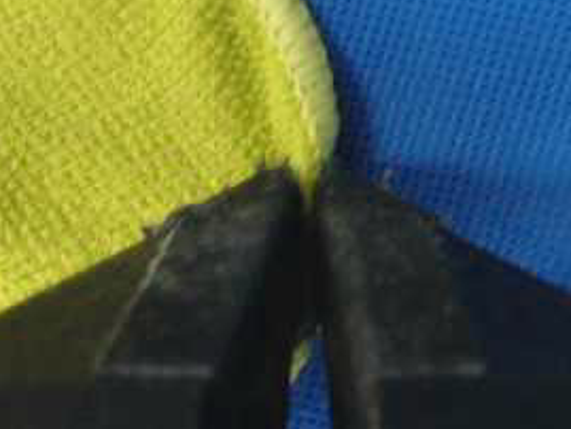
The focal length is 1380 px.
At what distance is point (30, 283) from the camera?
16.1cm

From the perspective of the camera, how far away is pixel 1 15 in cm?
15.8

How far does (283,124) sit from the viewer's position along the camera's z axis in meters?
0.159

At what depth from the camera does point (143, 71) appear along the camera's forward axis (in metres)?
0.158

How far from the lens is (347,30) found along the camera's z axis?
156 millimetres

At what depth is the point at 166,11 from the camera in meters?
0.158

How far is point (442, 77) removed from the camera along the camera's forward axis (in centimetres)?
14.1

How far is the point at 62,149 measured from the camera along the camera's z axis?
0.522 feet

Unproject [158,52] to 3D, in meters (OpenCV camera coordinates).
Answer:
(-0.015, -0.019, 0.158)

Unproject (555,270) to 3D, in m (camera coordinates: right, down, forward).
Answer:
(0.030, 0.006, 0.153)

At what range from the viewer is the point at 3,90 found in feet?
0.520
